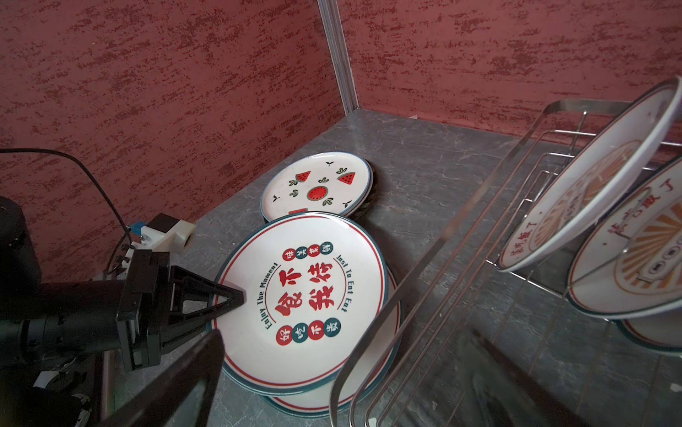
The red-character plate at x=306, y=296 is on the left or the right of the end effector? Going by the photo, left.
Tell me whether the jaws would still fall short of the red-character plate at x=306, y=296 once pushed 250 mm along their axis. No
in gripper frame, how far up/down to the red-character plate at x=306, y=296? Shift 128 mm down.
